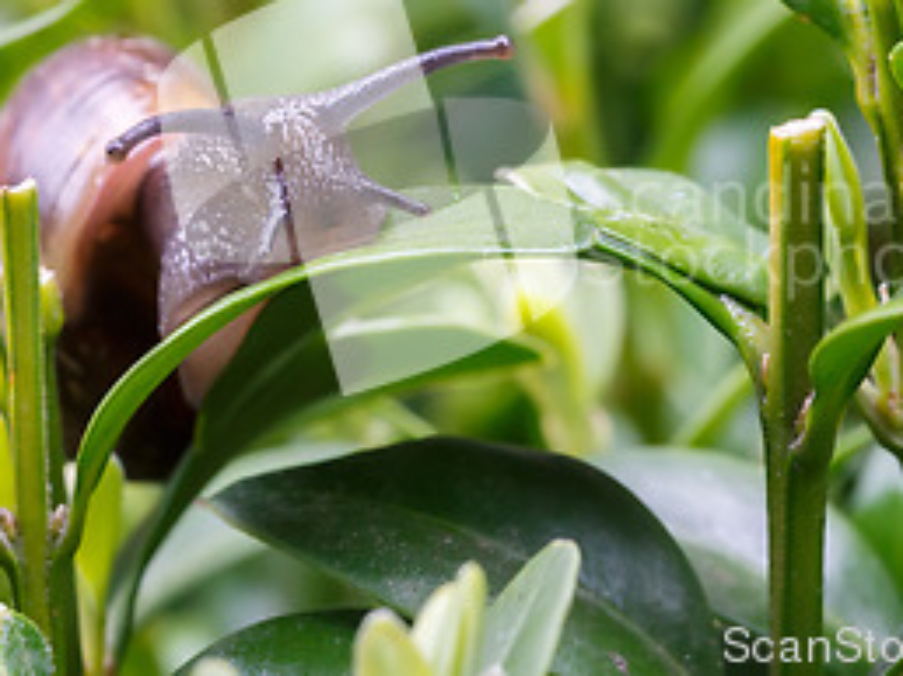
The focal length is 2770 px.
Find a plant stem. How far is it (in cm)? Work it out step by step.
Position in the image: (33, 425)
Endpoints: (15, 187), (57, 670)
Size in pixels = sqrt((57 - 15)^2 + (670 - 187)^2) = 485 px
True size: about 2.6 cm
Depth = focal length * true size / size in pixels = 2770 * 2.6 / 485 = 14.8 cm
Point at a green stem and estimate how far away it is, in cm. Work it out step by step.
Position in the image: (796, 387)
Endpoints: (796, 674), (803, 120)
Size in pixels = sqrt((803 - 796)^2 + (674 - 120)^2) = 554 px
True size: about 2.8 cm
Depth = focal length * true size / size in pixels = 2770 * 2.8 / 554 = 14.0 cm
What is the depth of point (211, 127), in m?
0.155
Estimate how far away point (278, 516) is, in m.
0.155
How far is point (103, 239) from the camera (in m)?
0.161
